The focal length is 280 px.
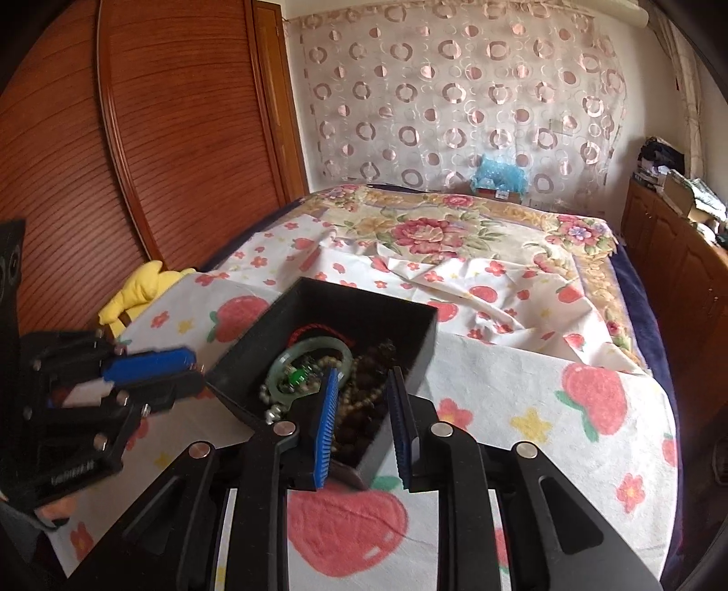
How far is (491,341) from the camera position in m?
0.537

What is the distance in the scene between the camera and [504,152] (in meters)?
1.463

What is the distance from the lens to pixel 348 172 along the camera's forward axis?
2009mm

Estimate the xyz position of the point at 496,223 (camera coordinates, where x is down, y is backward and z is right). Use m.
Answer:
(-0.327, -0.980, 0.526)

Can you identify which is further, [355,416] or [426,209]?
[426,209]

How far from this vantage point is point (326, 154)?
1.958 meters

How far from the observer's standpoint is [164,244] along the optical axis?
0.751 meters

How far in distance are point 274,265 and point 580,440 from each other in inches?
32.65

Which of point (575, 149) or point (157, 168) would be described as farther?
point (575, 149)

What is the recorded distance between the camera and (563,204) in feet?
4.653

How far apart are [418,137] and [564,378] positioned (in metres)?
1.885

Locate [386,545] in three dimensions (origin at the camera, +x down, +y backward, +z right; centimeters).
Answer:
(14.5, -12.3, 1.5)

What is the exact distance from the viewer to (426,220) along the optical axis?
1.063 m

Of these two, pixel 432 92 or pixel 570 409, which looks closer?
pixel 570 409

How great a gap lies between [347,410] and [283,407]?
56 mm

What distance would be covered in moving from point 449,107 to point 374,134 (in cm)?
57.2

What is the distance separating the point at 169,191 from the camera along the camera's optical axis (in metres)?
0.716
